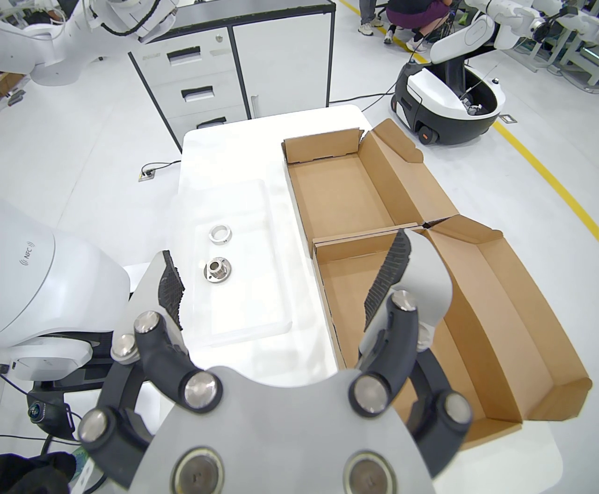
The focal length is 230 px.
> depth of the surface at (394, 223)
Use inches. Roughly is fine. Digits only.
20
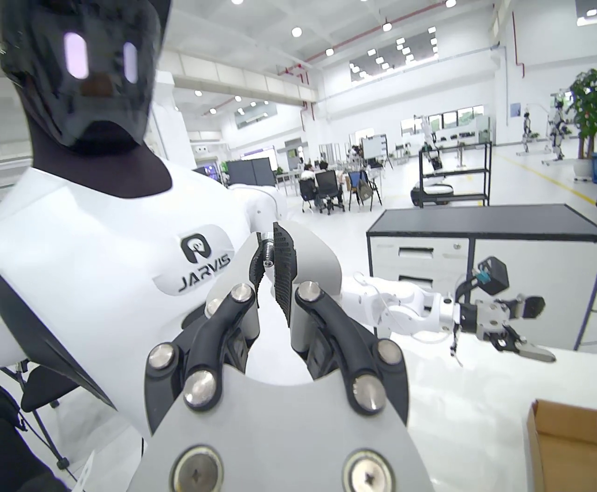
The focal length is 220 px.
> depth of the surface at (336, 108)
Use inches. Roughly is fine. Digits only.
268
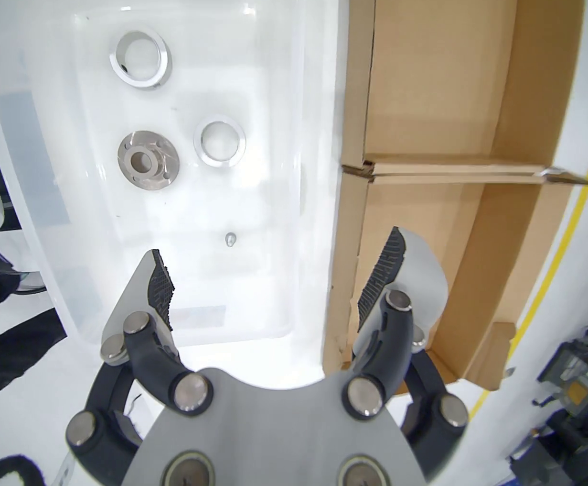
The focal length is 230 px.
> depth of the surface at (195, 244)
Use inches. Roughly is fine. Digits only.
10
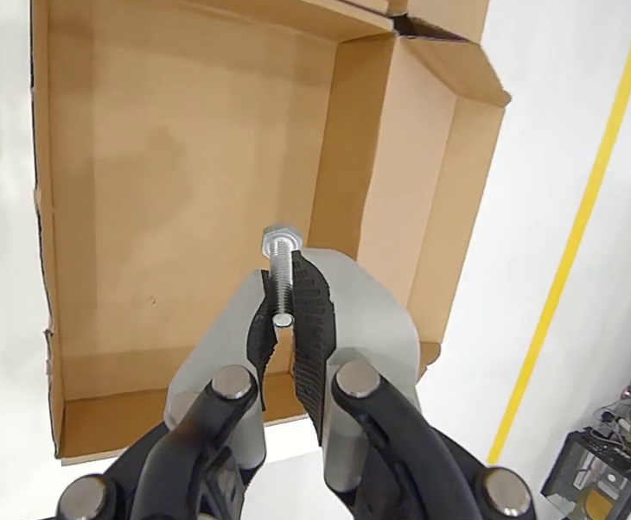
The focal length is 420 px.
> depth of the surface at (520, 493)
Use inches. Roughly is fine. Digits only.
3
